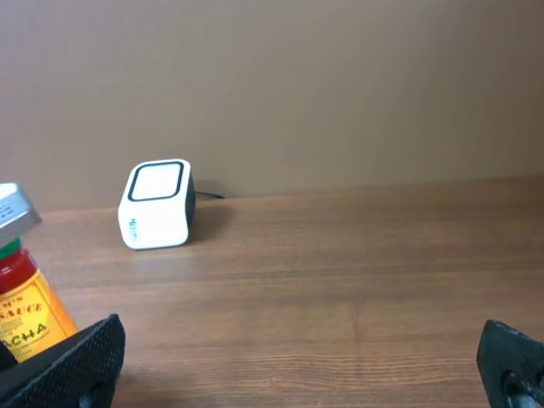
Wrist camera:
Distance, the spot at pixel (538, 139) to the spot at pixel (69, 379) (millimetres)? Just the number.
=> 707
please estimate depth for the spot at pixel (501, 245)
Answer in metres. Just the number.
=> 0.436
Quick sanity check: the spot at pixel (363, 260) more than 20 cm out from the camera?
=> yes
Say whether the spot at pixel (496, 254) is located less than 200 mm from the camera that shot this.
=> no
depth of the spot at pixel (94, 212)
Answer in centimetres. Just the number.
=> 65.3
